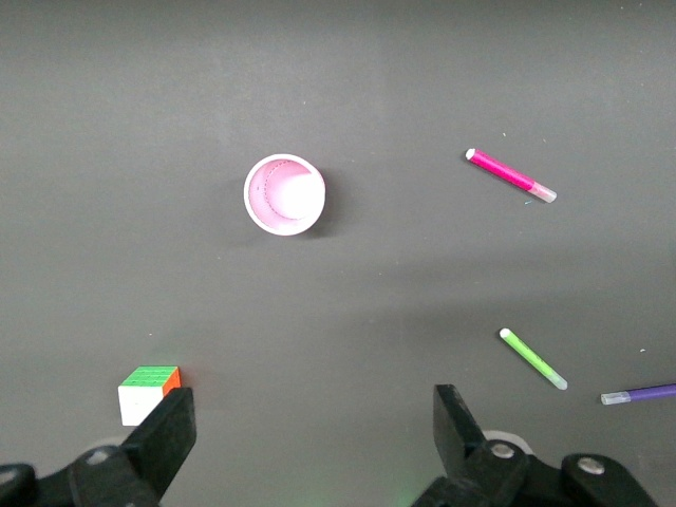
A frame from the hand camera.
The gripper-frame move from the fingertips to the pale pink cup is 65 mm to the left, 118 mm up and 397 mm forward.
